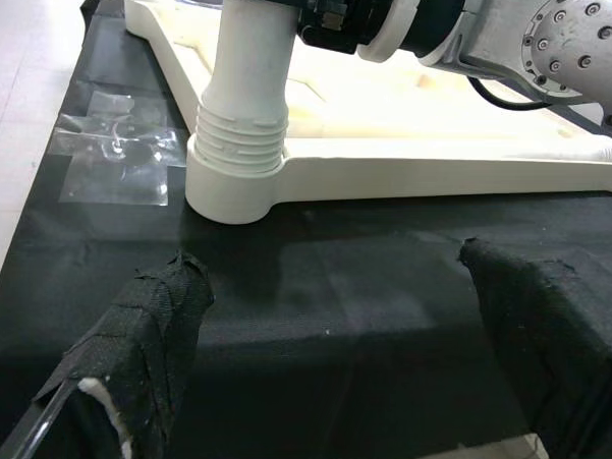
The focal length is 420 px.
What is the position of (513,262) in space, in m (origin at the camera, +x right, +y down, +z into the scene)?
(0.042, 0.007, 0.083)

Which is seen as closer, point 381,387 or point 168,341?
point 168,341

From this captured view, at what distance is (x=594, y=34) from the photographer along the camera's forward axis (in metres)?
0.18

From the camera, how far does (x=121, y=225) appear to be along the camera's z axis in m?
0.22

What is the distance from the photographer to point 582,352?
0.06 m

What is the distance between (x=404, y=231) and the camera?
28.1 centimetres

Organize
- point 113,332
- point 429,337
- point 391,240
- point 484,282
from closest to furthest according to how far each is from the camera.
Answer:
1. point 113,332
2. point 484,282
3. point 429,337
4. point 391,240

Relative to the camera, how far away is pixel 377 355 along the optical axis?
0.698ft

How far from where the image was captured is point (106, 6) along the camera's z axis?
1.561ft

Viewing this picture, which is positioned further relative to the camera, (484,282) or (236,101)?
(236,101)

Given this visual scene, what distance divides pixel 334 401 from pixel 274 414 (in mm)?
32

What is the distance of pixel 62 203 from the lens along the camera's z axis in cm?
21.9

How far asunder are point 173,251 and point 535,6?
0.21 meters

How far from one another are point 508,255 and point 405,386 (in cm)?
16.5

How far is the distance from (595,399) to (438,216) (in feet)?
0.84

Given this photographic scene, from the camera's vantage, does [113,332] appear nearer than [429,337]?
Yes

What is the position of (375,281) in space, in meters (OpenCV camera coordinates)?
(0.040, 0.030, 0.237)

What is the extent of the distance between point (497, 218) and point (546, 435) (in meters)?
0.29

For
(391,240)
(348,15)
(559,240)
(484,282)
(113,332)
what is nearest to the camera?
(113,332)

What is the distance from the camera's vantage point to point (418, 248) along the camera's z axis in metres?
0.27

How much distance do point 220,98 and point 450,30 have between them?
0.11m

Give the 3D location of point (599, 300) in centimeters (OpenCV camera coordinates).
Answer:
(5.0, 1.2, 6.9)

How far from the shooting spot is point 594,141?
1.381ft
